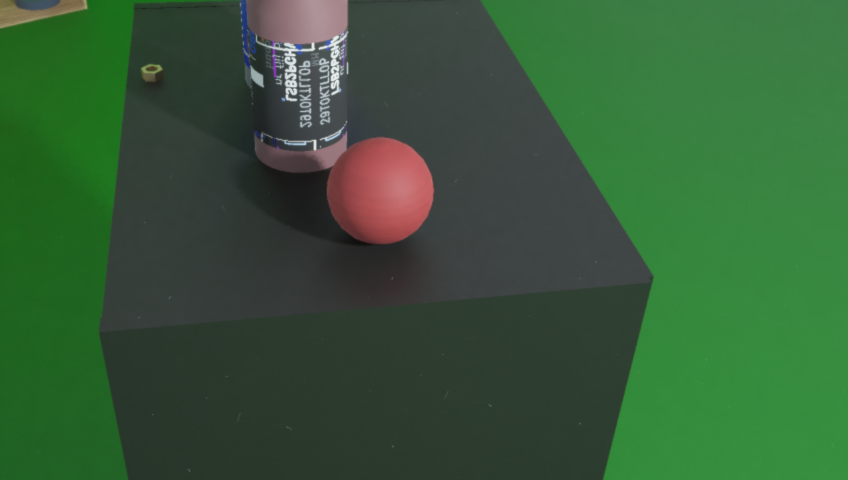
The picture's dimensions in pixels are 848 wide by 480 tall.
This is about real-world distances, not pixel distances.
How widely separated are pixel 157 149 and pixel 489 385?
249mm

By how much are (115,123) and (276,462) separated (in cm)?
166.6

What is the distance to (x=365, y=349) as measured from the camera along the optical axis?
48.8cm

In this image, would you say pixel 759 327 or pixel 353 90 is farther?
pixel 759 327

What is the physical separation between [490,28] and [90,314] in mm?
1029

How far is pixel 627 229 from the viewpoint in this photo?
1.819 m

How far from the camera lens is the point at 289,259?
50.1 centimetres

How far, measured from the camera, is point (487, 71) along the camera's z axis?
0.694m

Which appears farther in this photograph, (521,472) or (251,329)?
(521,472)

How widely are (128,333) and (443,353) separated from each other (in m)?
0.160

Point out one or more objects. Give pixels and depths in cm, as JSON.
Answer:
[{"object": "ball", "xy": [380, 190], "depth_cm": 47.8}]

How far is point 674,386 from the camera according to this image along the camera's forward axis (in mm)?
1479

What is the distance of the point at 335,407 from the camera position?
0.509 meters

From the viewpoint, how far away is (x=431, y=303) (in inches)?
18.84

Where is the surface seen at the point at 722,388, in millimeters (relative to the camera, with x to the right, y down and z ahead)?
(467, 232, 1481)

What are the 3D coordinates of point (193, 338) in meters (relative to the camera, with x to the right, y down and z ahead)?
(-0.112, 0.048, 0.461)

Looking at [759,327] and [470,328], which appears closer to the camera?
[470,328]

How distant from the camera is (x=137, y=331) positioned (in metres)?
0.452
